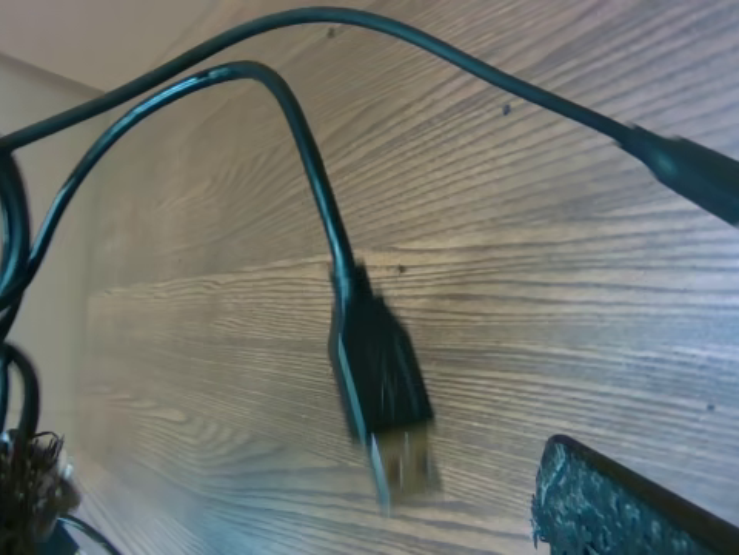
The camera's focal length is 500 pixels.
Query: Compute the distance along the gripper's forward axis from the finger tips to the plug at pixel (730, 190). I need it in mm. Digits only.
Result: 142
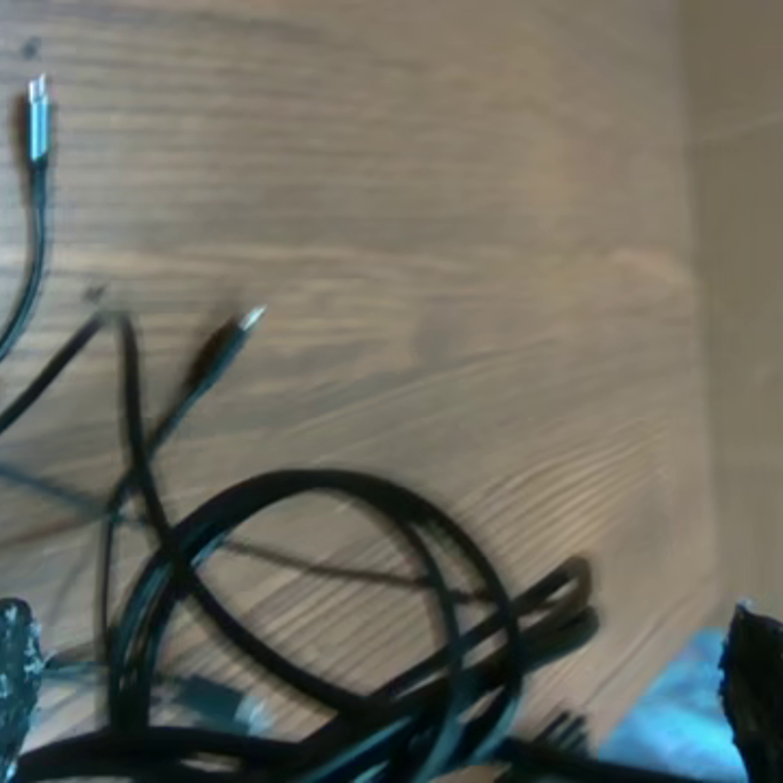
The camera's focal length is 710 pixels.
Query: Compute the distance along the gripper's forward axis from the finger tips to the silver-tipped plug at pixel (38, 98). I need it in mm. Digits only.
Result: 221
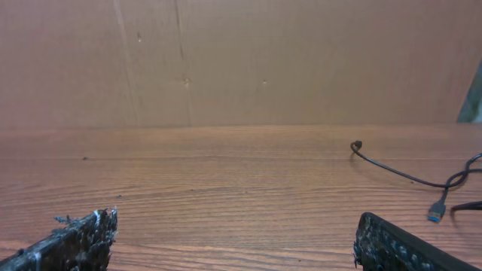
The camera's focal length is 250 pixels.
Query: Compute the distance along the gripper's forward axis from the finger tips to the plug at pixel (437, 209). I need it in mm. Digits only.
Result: 190
